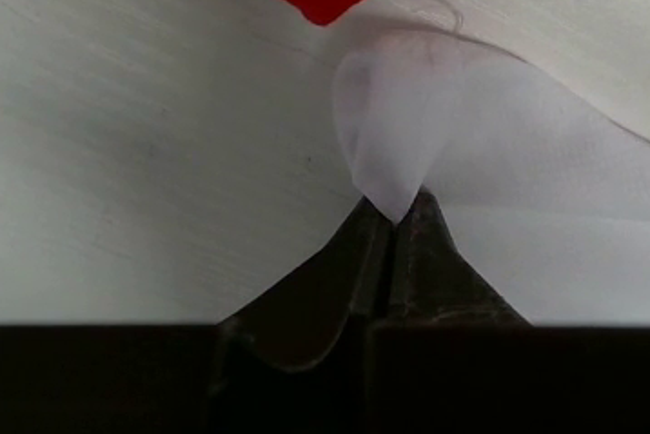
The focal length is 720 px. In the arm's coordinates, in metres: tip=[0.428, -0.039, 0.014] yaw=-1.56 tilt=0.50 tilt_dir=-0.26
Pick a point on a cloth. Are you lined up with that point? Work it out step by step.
Cloth: at (590, 226)
Where the gripper would land: (399, 203)
Error right in the picture ≈ 0.043 m
Error up in the picture ≈ -0.009 m
Picture right, in the arm's axes = (cos(yaw), sin(yaw)) = (cos(-1.56), sin(-1.56)) = (0.011, -1.000)
Picture up, in the arm's axes = (-sin(yaw), cos(yaw)) = (1.000, 0.011)
Move = error right × picture right + error up × picture up = 0.043 × (0.011, -1.000) + (-0.009) × (1.000, 0.011) = (-0.009, -0.043) m
Goal = tip + move = (0.428, -0.039) + (-0.009, -0.043) = (0.419, -0.082) m
Length of the move = √((-0.009)² + (-0.043)²) = 0.044 m
Lined up (within 0.02 m)? 0.044 ≥ 0.02, so no
